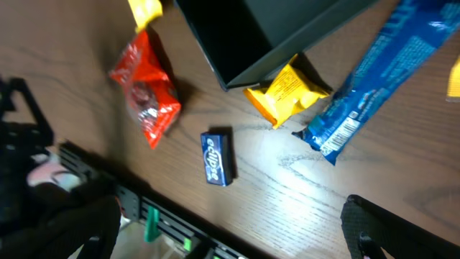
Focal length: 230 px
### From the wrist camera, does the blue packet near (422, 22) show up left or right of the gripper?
right

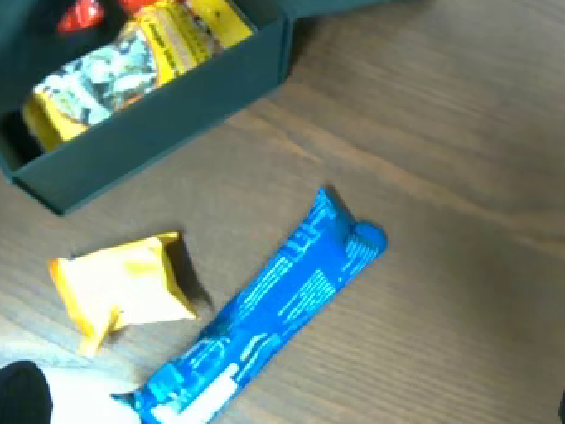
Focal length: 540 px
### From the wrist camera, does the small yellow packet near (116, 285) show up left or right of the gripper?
left

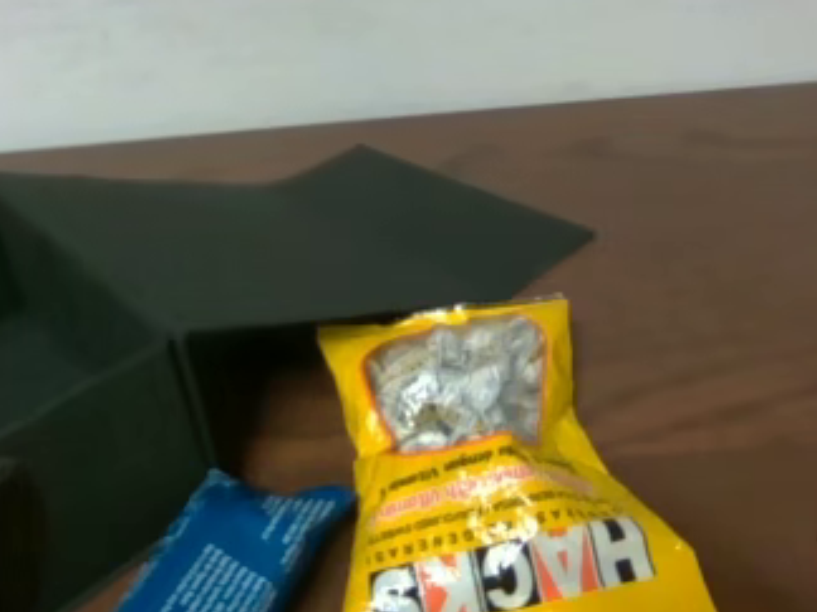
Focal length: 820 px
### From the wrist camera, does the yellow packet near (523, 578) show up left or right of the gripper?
right

